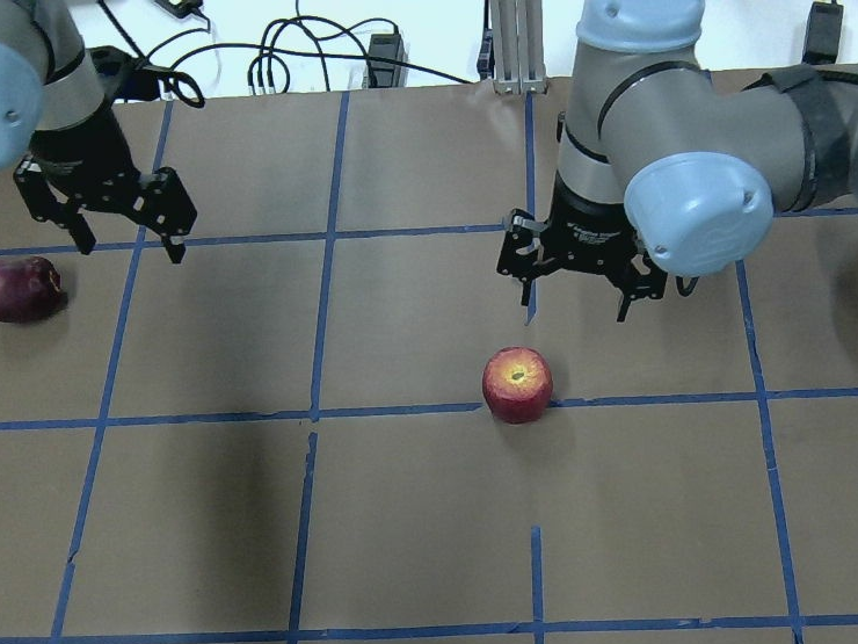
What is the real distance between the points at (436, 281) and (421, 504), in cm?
27.6
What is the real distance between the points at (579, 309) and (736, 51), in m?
0.536
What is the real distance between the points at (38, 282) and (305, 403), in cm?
34.2
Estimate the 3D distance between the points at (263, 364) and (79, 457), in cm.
22.0
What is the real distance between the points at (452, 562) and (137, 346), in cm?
45.7
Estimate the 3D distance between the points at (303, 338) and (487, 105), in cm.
40.0
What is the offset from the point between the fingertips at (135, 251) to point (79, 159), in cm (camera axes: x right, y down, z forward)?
1.7, -4.8, -13.4
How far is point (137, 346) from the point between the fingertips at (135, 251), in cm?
17.6
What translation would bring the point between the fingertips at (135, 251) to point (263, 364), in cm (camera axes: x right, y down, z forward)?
8.9, 10.4, 12.4
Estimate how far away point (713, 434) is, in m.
0.860
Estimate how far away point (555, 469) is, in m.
0.852
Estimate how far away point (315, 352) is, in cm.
93.1
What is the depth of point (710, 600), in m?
0.790
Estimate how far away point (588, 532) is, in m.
0.826
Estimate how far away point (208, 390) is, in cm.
91.2
